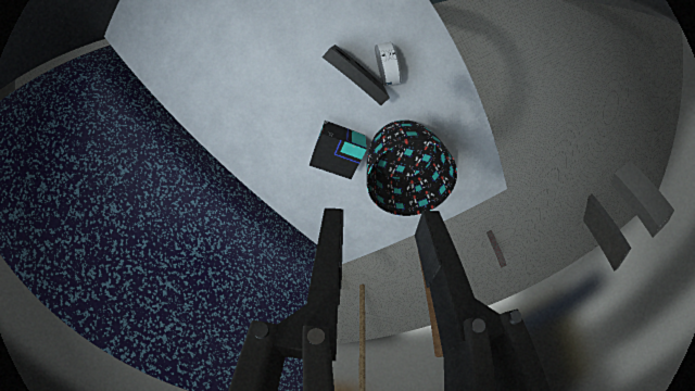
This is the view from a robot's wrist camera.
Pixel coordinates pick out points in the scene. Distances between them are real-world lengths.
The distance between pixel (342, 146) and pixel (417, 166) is 22.1 centimeters.
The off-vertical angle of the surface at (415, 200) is 3°.
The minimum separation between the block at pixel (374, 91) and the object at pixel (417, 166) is 6.7 centimeters.
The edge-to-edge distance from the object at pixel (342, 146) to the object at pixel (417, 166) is 0.9 centimeters.
